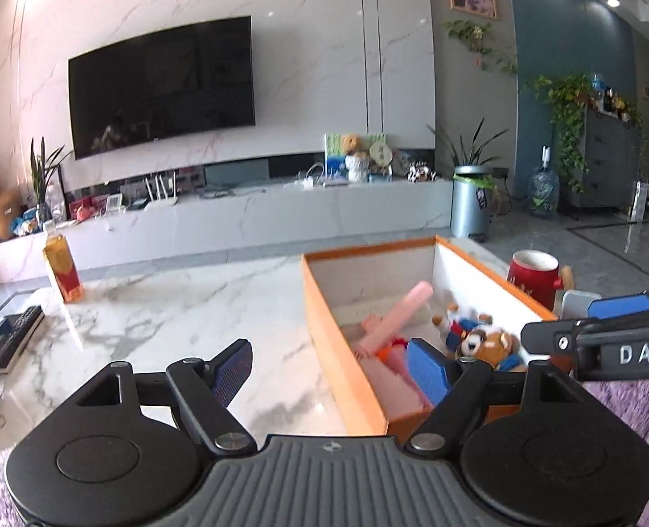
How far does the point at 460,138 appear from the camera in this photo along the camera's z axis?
80.66 inches

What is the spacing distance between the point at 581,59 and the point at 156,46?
131.03 inches

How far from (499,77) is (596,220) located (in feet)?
4.840

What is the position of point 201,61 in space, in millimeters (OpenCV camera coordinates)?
(-688, -1116, 1506)

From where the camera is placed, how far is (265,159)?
196.6cm

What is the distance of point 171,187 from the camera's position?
1821 millimetres

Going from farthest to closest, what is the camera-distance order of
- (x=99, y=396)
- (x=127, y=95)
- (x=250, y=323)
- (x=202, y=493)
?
(x=127, y=95), (x=250, y=323), (x=99, y=396), (x=202, y=493)

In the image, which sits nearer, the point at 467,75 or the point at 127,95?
the point at 127,95

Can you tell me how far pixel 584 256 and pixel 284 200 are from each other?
1815 millimetres

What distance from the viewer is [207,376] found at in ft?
0.310

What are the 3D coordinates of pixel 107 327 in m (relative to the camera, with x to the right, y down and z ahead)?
(-0.400, 0.117, 0.511)

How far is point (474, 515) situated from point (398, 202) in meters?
1.961

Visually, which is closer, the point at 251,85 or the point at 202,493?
the point at 202,493

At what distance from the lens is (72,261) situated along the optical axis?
0.570 meters

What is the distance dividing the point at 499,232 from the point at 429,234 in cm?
48.9

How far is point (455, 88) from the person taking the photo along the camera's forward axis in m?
1.905

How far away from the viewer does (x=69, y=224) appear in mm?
1624

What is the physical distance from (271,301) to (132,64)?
1780 millimetres

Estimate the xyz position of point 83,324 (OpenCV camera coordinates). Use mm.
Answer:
(-469, 118, 514)

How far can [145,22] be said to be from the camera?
54.13 inches

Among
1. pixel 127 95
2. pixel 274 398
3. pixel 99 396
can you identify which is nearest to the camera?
pixel 99 396

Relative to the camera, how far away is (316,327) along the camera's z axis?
0.406 m

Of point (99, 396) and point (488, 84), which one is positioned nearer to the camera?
point (99, 396)
